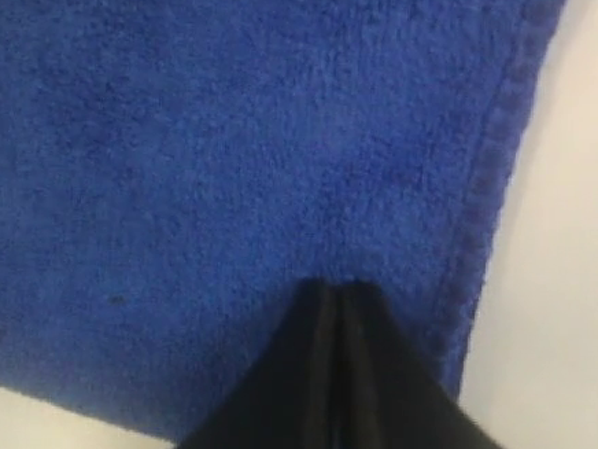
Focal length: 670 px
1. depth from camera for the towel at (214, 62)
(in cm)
11.7 cm
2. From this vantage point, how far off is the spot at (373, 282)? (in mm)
121 mm
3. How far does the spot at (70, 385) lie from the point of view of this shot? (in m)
0.148 m
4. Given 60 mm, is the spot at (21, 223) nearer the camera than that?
no
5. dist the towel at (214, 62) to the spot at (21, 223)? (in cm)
5.4 cm
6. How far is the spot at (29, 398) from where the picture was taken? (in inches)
6.3 in
